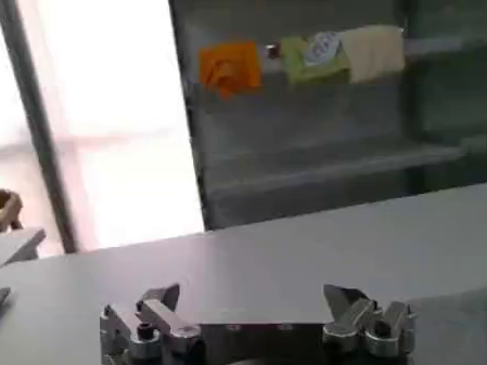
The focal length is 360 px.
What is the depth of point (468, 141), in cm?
123.5
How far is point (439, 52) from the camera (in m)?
1.163
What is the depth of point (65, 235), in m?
1.743
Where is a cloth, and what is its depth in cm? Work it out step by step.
Location: (231, 66)
Opposite edges: (200, 73), (260, 68)
Span in pixels = √((260 − 200)² + (73 − 68)²) = 60 px
True span ≈ 17.7 cm
Depth = focal length × true span / span in pixels = 360 × 17.7 / 60 = 106.2 cm
